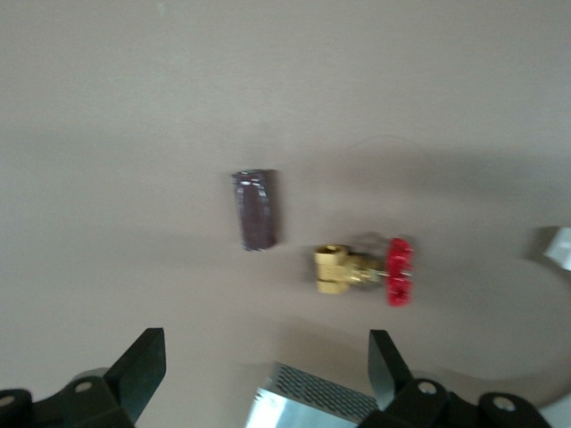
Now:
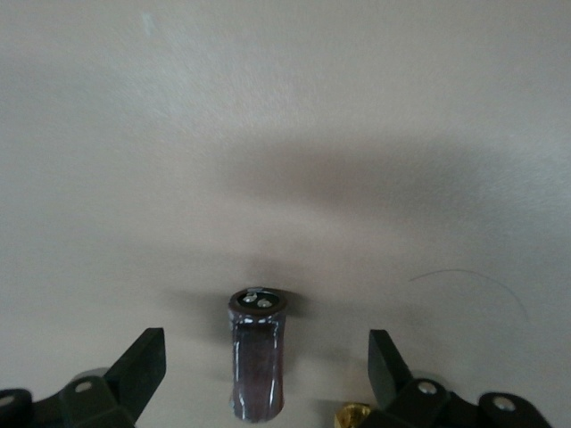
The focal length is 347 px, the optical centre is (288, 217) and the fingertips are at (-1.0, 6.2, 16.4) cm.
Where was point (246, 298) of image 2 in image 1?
[242, 172]
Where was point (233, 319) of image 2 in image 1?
[234, 182]
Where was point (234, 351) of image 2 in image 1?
[238, 203]
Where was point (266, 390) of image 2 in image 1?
[262, 227]
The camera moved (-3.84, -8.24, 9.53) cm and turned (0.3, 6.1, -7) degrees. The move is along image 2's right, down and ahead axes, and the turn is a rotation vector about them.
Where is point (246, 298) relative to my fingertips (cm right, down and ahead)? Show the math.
Match in image 1: (242, 172)
Lens distortion: small
With the camera's turn undone = (242, 172) rotated by (-0.3, -6.1, 7) degrees = (210, 165)
Disparity in y = 165 - 298 = -133 px
Pixels from centre = 165 - 217 = -52 px
Depth = (focal length * move down - pixels from centre * move ahead) / disparity = (347 * (-8.24) - (-52) * 9.53) / (-133) = (-2859.28 - (-495.56)) / (-133) = -2363.72 / (-133) = 17.8 cm
Right of the camera = (x - centre x) * depth / focal length = (246 - 288) * 17.8 / 347 = -2.2 cm
Down from the camera = (y - centre y) * depth / focal length = (298 - 217) * 17.8 / 347 = 4.2 cm
From the fingertips = (right, down, depth) - fingertips = (-2.2, 4.2, 17.8) - (-1.0, 6.2, 16.4) = (-1.2, -2.0, 1.4) cm
Would closing now pinch that exact spot? no
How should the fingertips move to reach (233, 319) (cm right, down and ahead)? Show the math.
Match in image 1: (234, 182)
Lens distortion: small
With the camera's turn undone = (234, 182) rotated by (-0.3, -6.1, 7) degrees = (200, 174)
Disparity in y = 174 - 319 = -145 px
Pixels from centre = 174 - 217 = -43 px
Depth = (focal length * move down - pixels from centre * move ahead) / disparity = (347 * (-8.24) - (-43) * 9.53) / (-145) = (-2859.28 - (-409.79)) / (-145) = -2449.49 / (-145) = 16.9 cm
Right of the camera = (x - centre x) * depth / focal length = (233 - 288) * 16.9 / 347 = -2.7 cm
Down from the camera = (y - centre y) * depth / focal length = (319 - 217) * 16.9 / 347 = 5.0 cm
From the fingertips = (right, down, depth) - fingertips = (-2.7, 5.0, 16.9) - (-1.0, 6.2, 16.4) = (-1.7, -1.2, 0.5) cm
Would closing now pinch that exact spot? maybe
